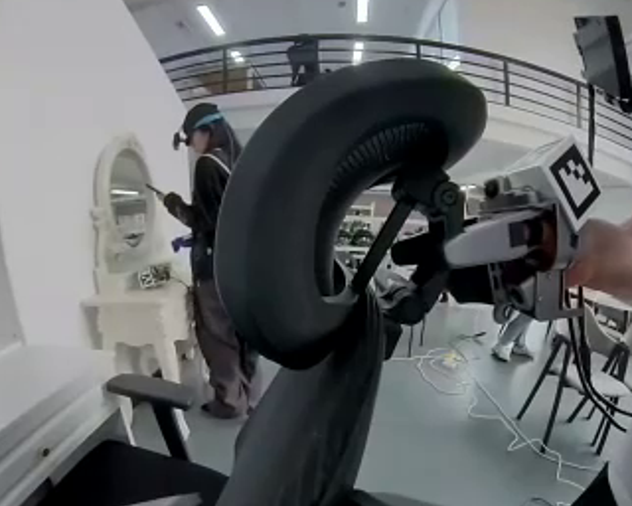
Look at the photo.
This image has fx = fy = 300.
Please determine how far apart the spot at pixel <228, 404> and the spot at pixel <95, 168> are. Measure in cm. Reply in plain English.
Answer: The distance of the spot at pixel <228, 404> from the spot at pixel <95, 168> is about 142.8 centimeters.
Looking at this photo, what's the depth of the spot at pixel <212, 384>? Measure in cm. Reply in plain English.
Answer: The range from the camera to the spot at pixel <212, 384> is 142.8 centimeters.
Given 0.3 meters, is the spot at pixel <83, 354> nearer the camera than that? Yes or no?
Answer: No
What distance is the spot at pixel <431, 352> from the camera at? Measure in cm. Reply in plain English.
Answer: The spot at pixel <431, 352> lies at roughly 247.8 centimeters from the camera.
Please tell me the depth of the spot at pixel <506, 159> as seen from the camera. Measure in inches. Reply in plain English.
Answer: From the viewpoint of this photo, the spot at pixel <506, 159> is 181.8 inches away.
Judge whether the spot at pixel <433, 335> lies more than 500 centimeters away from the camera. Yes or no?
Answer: No
